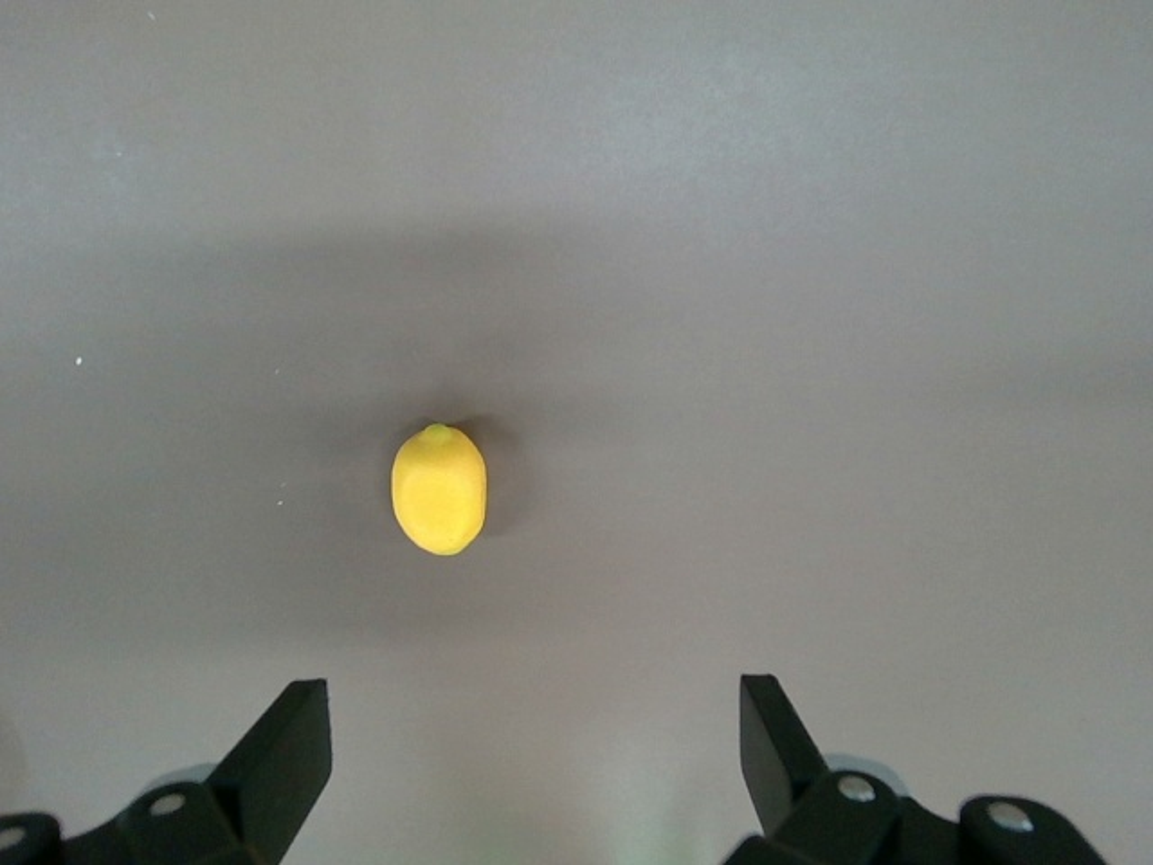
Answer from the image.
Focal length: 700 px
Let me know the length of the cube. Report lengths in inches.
no cube visible
Work out how long the lemon is. Report lengths in inches.
3.5
